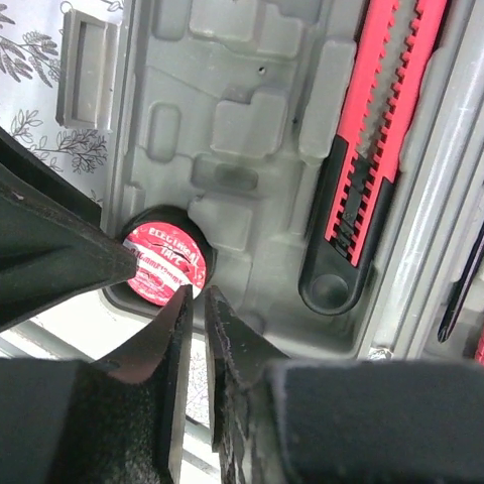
Question: How far is the red label at (170, 259) from my fingertips in metres? Roughly is fine.
Answer: Approx. 0.03 m

Question: lateral offset of the cloth at (0, 47) from the gripper fingers in metres? Roughly is fine.
Answer: 0.10 m left

Question: how far in front of the tool tip is the cloth at (0, 47), along the approach
Report lengths in metres. Roughly is fine.
Answer: Approx. 0.12 m

